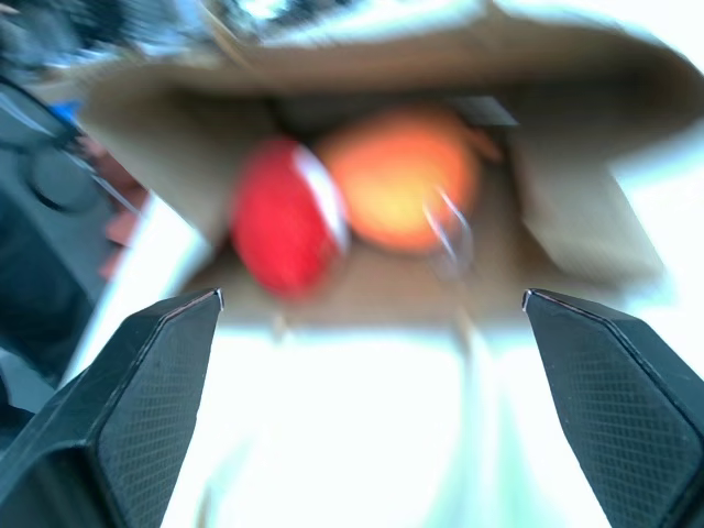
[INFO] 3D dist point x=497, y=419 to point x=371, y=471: 2 in
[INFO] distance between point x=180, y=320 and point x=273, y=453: 4 in
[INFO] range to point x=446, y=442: 6 in
